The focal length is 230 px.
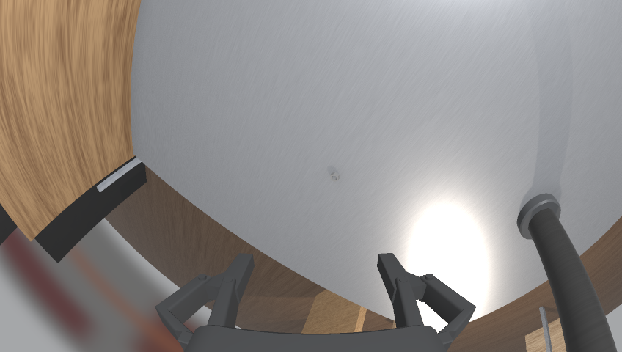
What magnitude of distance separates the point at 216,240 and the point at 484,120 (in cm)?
205.1

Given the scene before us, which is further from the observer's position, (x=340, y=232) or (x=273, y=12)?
(x=340, y=232)

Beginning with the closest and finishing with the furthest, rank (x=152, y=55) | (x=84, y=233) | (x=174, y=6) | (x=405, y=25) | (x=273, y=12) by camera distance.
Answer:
(x=405, y=25) < (x=273, y=12) < (x=174, y=6) < (x=152, y=55) < (x=84, y=233)

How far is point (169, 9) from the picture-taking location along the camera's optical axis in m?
0.283

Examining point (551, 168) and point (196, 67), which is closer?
point (551, 168)

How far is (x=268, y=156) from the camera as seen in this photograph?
0.385m

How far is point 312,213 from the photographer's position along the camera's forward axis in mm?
422

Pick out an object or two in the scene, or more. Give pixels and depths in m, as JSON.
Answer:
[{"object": "nut", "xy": [334, 174], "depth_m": 0.353}]

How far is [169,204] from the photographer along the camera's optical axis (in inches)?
73.23

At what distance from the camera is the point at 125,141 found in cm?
49.2

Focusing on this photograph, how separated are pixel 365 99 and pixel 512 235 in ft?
1.185

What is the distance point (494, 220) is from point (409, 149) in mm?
207

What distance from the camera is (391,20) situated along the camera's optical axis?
0.218 metres

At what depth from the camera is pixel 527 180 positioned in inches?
9.75

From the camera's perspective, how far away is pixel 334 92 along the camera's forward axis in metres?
0.291

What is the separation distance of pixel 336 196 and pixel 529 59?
36.0 centimetres

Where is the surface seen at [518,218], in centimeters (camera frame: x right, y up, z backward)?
(35.1, -7.3, -27.9)

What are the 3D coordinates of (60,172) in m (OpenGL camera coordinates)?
(-0.561, 0.007, -0.302)
